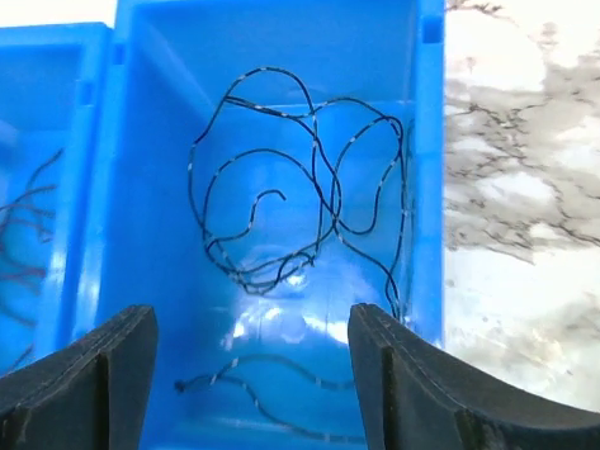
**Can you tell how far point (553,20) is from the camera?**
12.5 inches.

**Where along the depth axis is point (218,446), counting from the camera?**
9.9 inches.

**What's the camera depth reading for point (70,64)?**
10.0 inches.

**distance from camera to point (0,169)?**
13.7 inches.

